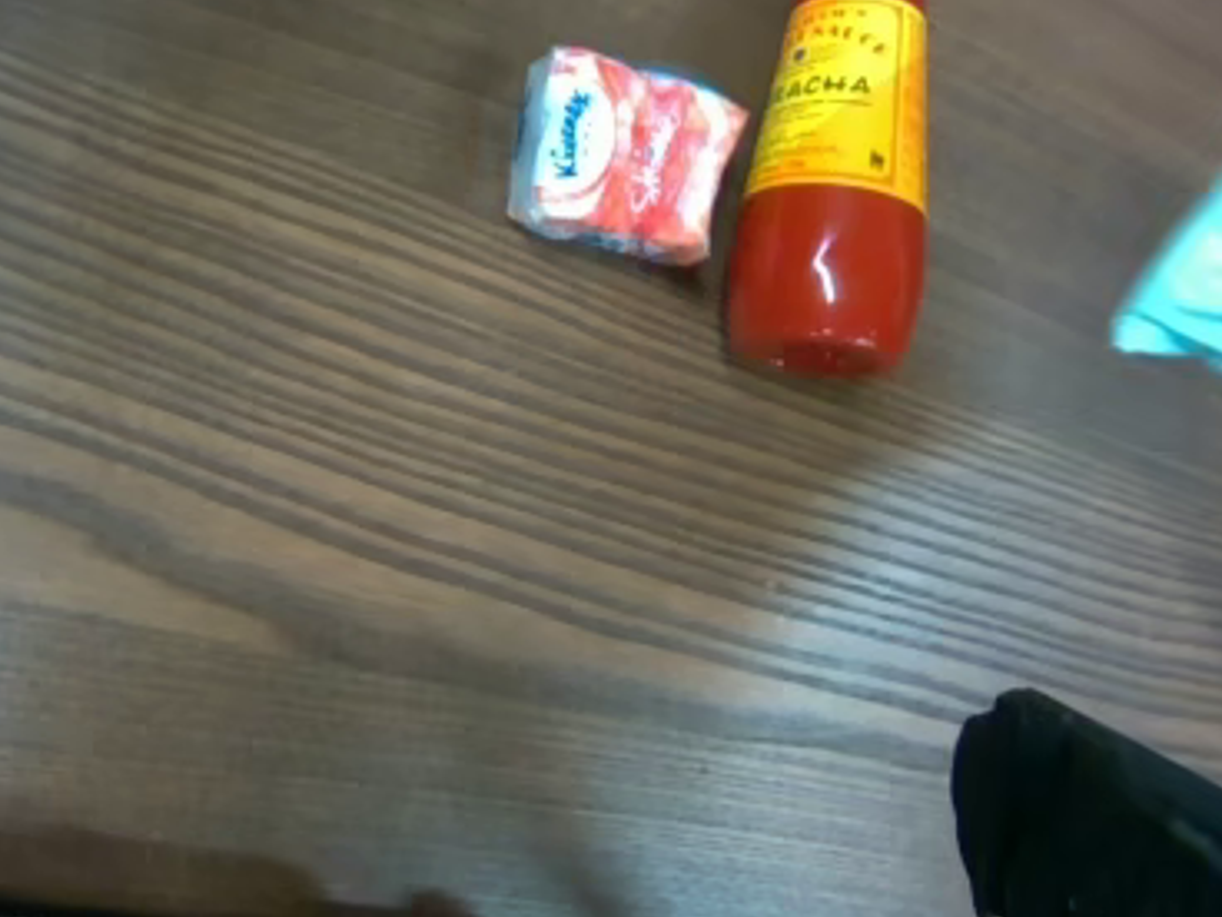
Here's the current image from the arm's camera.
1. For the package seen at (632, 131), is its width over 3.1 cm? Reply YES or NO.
YES
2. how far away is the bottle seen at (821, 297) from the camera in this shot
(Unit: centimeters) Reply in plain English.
From the lens, the bottle seen at (821, 297) is about 33.6 cm away.
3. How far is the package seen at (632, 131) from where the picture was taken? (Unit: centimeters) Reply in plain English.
Looking through the camera, the package seen at (632, 131) is about 33.5 cm away.
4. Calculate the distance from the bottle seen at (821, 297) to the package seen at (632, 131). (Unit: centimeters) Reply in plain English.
The direct distance between the bottle seen at (821, 297) and the package seen at (632, 131) works out to 7.8 cm.
